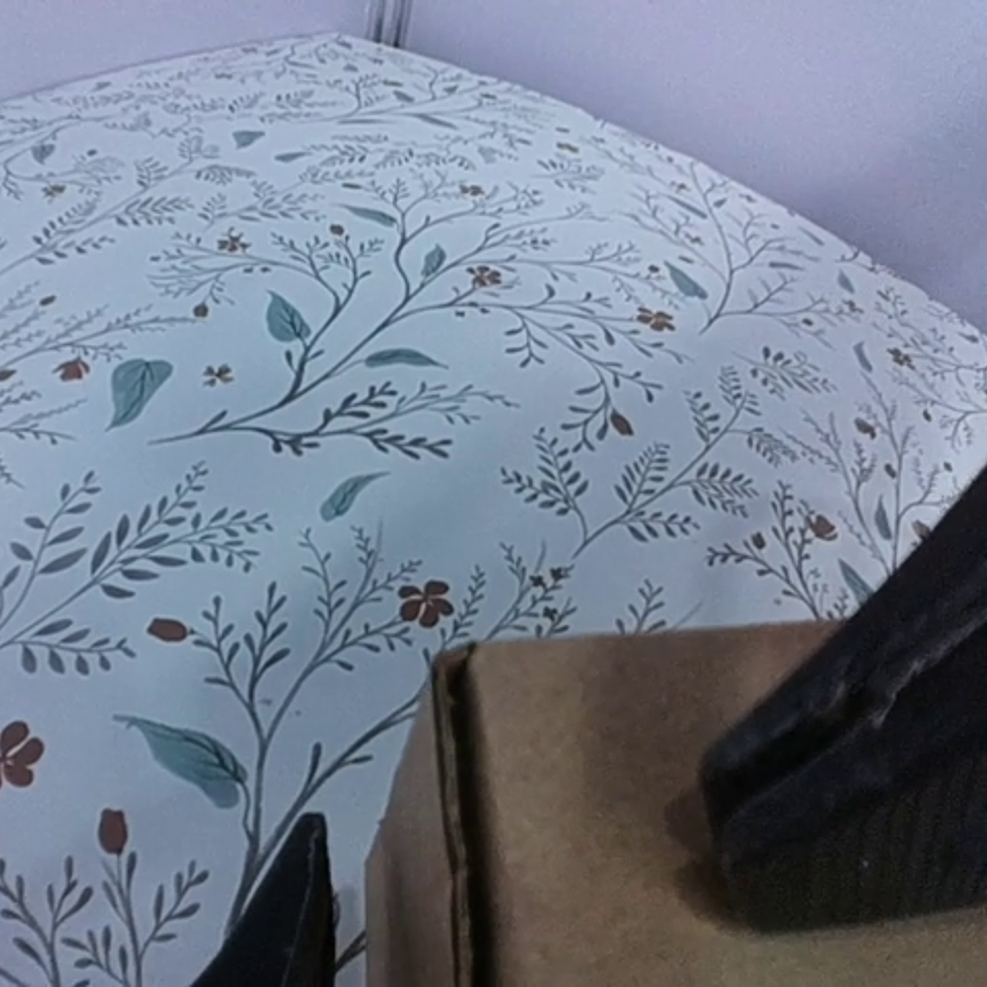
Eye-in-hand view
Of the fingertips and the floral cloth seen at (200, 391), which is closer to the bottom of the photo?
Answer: The fingertips
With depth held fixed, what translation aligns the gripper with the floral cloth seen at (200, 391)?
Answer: 0.061 m left, then 0.024 m up
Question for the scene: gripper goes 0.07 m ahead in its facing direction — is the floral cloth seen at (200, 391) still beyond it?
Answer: Yes
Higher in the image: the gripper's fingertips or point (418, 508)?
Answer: Point (418, 508)
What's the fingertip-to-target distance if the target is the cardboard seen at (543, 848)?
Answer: 0.053 m
